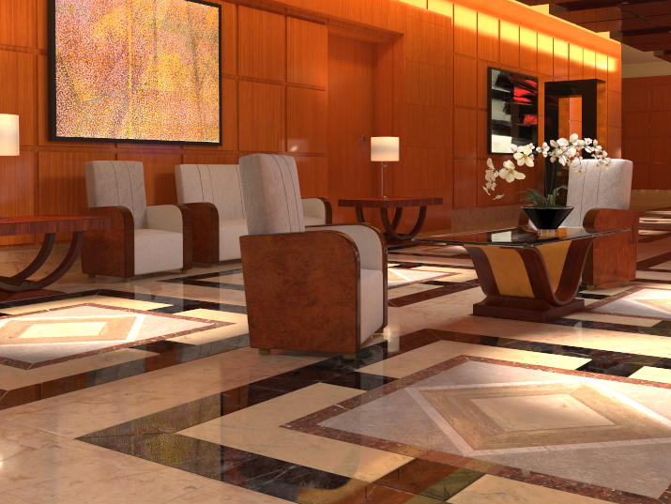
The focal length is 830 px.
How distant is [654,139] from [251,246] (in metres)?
23.7

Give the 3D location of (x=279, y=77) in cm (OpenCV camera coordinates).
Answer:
(-64, -197, 930)

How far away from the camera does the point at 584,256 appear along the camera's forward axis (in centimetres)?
520

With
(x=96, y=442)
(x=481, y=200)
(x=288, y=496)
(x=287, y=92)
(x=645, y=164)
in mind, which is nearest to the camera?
(x=288, y=496)

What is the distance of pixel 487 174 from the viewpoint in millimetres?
5328

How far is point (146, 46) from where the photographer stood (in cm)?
769

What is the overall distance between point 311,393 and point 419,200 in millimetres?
6675

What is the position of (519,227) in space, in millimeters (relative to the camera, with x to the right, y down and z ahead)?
(1244, -165, 5588)

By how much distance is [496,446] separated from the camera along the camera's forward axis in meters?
2.70

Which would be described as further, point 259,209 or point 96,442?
point 259,209

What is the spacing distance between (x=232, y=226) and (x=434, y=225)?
4896 millimetres

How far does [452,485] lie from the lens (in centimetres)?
238

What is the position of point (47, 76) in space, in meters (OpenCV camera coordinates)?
(-2.41, -1.47, 6.95)

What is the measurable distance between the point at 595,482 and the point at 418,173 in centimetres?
936

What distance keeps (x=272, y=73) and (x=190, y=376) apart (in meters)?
6.11

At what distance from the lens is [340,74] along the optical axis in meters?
10.8

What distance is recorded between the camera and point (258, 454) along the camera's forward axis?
8.70 ft

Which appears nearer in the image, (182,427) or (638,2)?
(182,427)

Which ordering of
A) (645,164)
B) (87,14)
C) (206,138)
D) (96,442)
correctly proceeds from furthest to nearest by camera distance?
(645,164), (206,138), (87,14), (96,442)

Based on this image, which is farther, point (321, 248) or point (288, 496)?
point (321, 248)

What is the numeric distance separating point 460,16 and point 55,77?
7453mm

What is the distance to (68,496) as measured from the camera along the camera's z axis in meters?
2.35

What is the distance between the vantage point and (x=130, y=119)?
761cm
